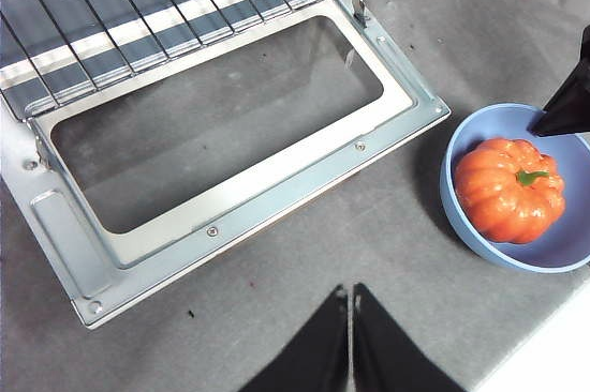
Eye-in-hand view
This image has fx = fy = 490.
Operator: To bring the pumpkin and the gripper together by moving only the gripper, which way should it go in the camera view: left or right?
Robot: right
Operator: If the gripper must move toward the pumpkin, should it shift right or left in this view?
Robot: right
